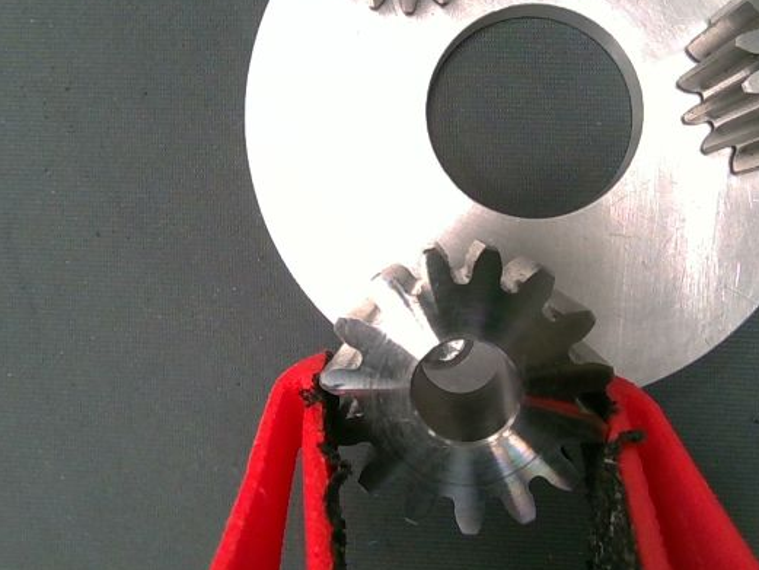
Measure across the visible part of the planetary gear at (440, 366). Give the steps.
Real size ≈ 4.0 cm
Opposite edges: (366, 302), (576, 483)
Size in pixels = √((576 - 366)² + (483 - 302)²) = 277 px
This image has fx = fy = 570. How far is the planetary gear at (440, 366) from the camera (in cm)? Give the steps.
Depth = focal length × real size / size in pixels = 570 × 4.0 / 277 = 8.2 cm
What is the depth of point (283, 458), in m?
0.076
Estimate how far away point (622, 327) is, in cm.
13.6
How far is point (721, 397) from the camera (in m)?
0.141
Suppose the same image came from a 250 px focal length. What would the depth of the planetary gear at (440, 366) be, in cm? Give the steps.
Depth = focal length × real size / size in pixels = 250 × 4.0 / 277 = 3.6 cm
